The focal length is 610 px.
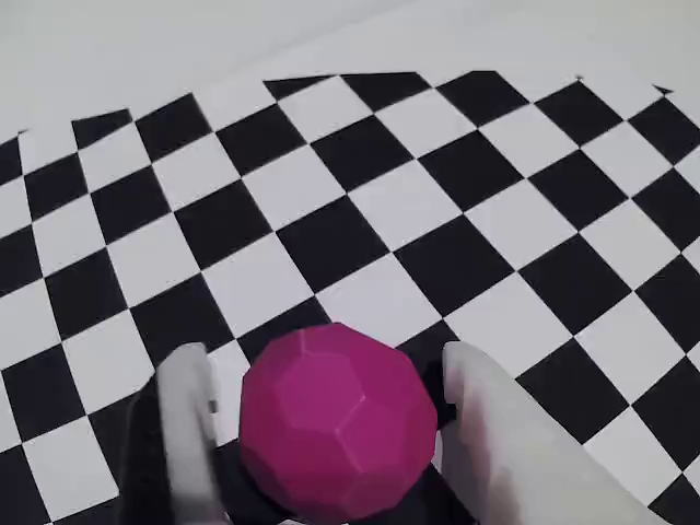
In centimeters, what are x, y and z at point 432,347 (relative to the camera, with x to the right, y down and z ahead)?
(0.8, 1.8, 12.3)

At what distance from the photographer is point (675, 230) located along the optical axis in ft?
0.45

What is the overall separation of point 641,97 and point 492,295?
0.284 feet

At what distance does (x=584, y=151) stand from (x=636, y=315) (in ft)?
0.16

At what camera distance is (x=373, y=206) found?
0.470 feet

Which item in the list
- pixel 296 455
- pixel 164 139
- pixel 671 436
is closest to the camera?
pixel 296 455

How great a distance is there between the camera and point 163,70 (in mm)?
173

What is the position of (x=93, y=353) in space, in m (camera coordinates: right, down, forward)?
(-0.069, 0.022, 0.120)

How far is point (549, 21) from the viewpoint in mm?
184

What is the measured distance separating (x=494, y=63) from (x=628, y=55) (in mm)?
49

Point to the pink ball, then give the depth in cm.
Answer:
(337, 427), 8.2 cm

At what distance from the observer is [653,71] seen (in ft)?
0.56

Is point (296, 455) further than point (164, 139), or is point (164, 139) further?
point (164, 139)

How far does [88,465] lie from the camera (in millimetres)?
105

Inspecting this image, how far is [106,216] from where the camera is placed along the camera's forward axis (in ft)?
0.46

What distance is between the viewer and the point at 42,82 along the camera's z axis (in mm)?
173

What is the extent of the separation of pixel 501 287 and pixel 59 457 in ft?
0.35

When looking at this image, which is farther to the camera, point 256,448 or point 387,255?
point 387,255
